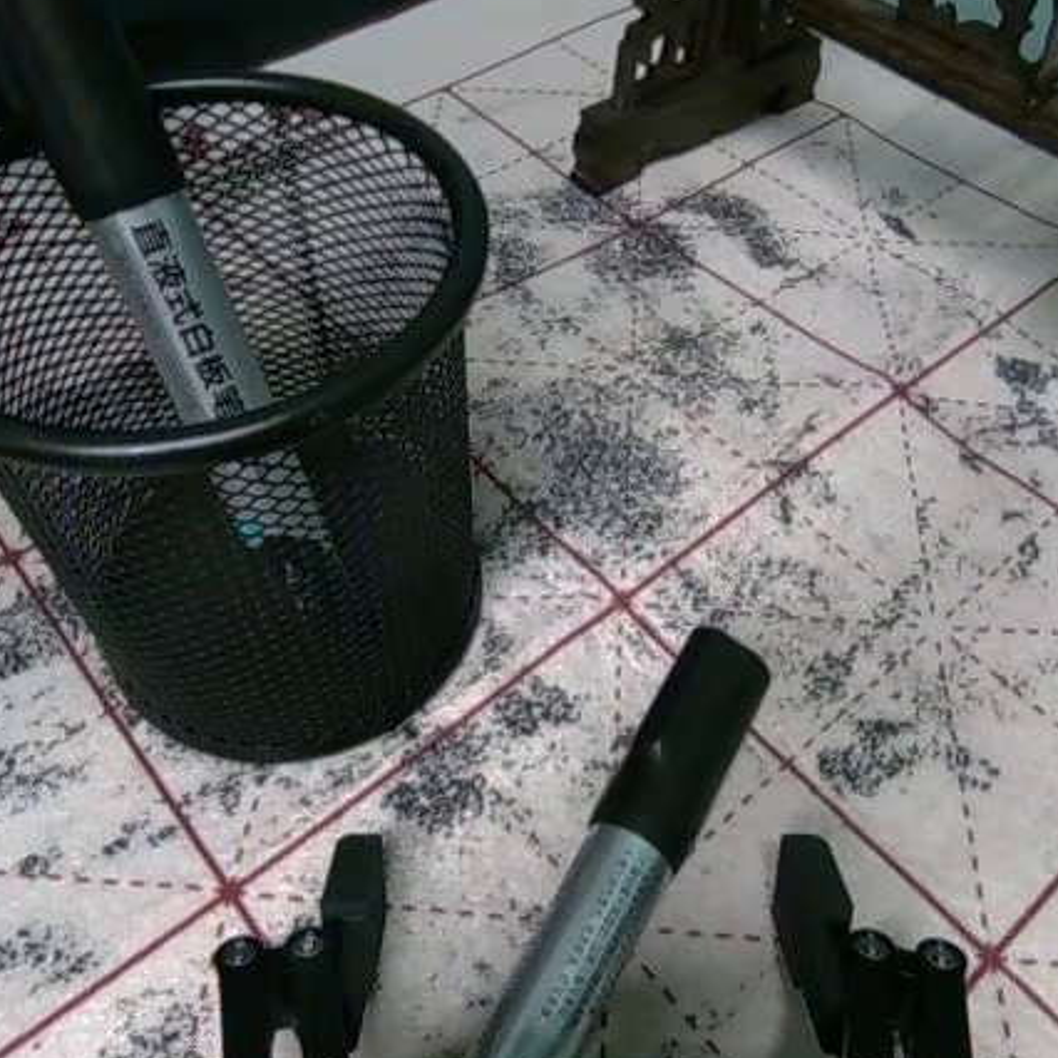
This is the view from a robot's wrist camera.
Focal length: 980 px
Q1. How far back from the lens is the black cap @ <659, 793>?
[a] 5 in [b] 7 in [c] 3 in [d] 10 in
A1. b

